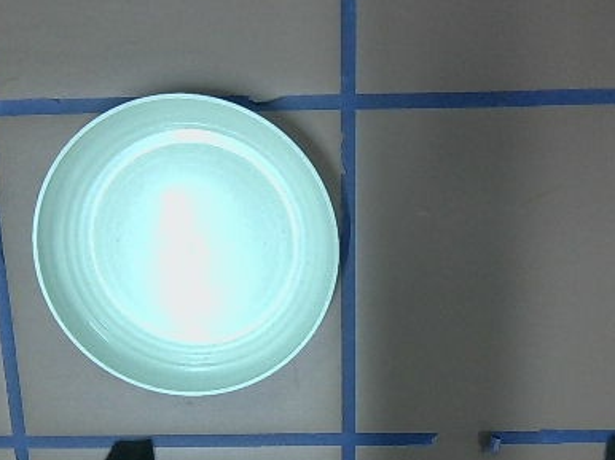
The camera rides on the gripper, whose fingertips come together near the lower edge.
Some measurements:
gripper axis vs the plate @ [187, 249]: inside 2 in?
no
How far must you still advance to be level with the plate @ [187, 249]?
~33.6 cm
